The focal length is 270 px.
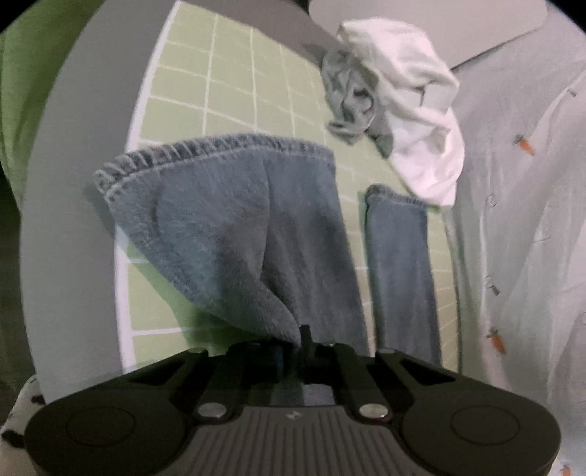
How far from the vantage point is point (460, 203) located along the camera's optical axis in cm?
57.0

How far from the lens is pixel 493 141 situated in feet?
1.59

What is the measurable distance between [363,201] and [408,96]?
21.9 cm

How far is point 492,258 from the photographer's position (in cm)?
50.9

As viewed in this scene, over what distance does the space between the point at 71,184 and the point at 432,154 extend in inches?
20.65

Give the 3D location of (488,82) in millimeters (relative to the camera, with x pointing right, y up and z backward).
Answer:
(494, 467, -455)

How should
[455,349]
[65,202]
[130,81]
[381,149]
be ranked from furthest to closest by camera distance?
[455,349]
[381,149]
[130,81]
[65,202]

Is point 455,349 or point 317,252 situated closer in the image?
point 317,252

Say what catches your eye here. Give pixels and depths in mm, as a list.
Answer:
- pale carrot-print sheet (519, 220): 453 mm
- green checked mat (226, 91): 190 mm

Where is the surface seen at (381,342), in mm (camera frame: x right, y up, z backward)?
(96, -88, -288)

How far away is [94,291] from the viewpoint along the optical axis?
111mm

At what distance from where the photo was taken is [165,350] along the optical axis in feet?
0.44

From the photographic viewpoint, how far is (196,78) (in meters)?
0.17

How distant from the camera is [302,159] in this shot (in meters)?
0.23

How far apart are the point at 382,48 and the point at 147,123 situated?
1.123ft

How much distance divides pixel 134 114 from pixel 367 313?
0.895 feet

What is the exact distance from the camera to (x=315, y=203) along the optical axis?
0.23m

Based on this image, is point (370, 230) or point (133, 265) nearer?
point (133, 265)
